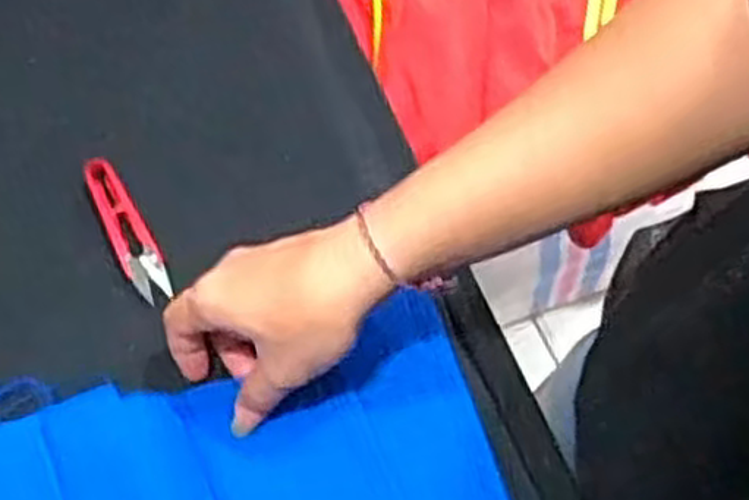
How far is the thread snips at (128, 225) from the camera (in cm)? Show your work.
Edge pixels: (89, 159), (164, 308)
Real size: about 10.3 cm
Size in the image = sqrt((164 - 89)^2 + (308 - 159)^2) = 167 px
Focal length: about 1040 px
Depth = focal length * real size / size in the image = 1040 * 10.3 / 167 = 64.1 cm
